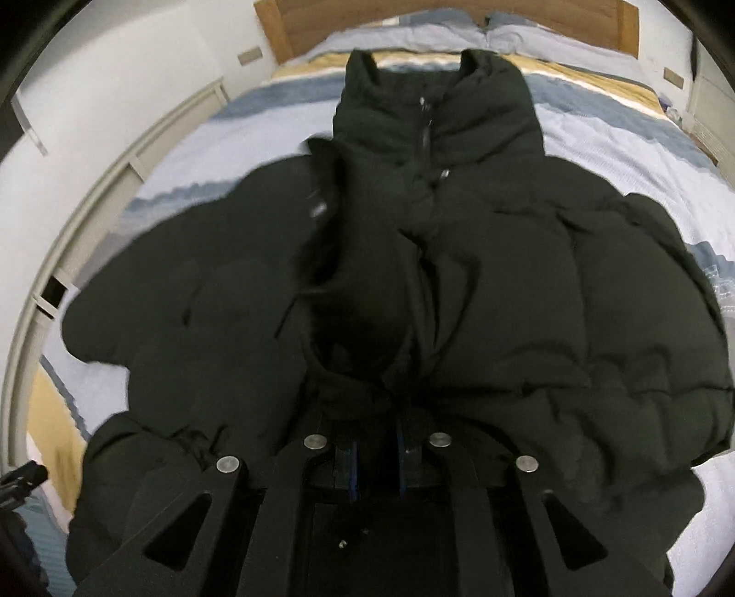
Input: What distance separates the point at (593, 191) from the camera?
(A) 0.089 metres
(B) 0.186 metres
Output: (B) 0.186 metres
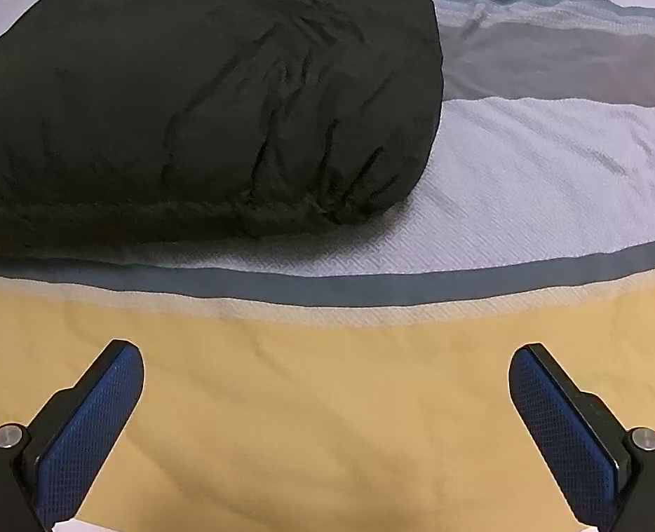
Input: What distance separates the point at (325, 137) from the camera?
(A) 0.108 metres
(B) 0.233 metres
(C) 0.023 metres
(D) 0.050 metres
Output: (B) 0.233 metres
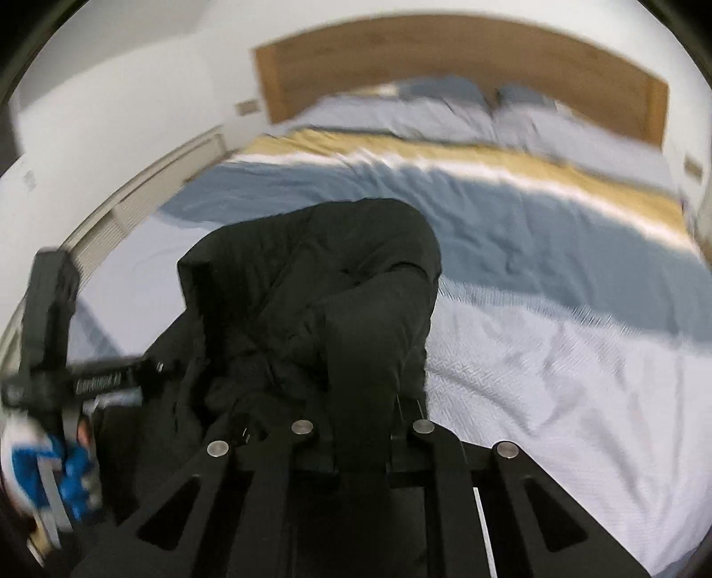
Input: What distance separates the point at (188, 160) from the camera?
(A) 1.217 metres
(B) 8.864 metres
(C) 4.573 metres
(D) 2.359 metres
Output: (A) 1.217 metres
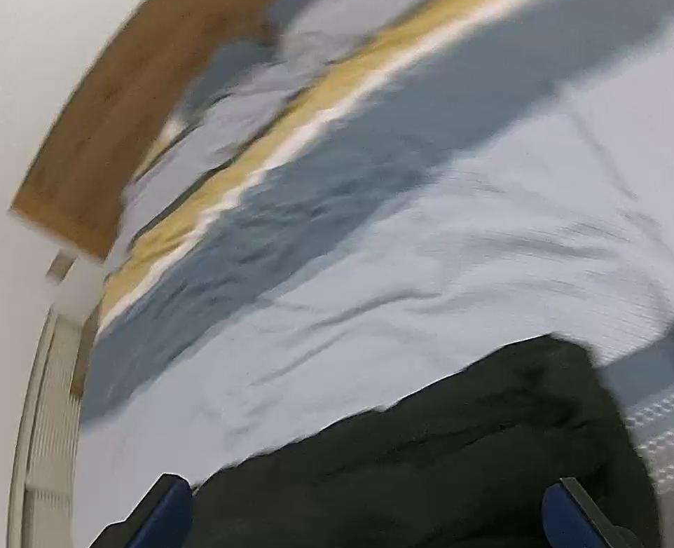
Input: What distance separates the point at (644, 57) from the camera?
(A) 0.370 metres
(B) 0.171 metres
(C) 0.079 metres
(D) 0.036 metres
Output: (A) 0.370 metres
